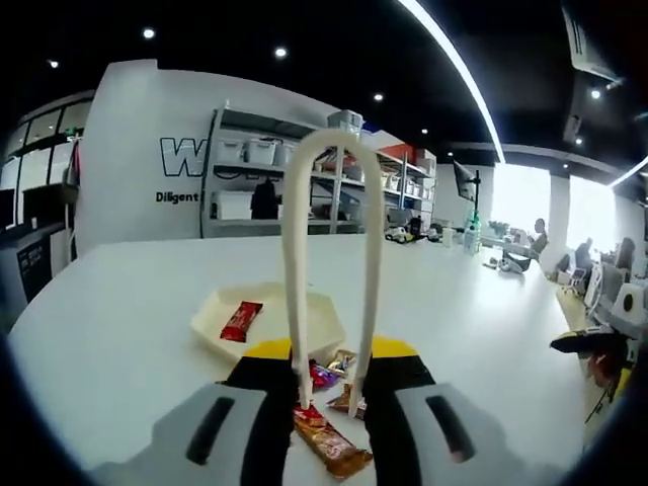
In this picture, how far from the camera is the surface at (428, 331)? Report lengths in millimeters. 301 millimeters
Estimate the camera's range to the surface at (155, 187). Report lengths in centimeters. 168.9 centimeters
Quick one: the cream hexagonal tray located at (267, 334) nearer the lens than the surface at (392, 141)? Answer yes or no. yes
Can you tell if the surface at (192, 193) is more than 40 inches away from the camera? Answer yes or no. yes
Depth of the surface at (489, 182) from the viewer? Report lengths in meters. 4.020 meters
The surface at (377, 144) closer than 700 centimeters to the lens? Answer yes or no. yes
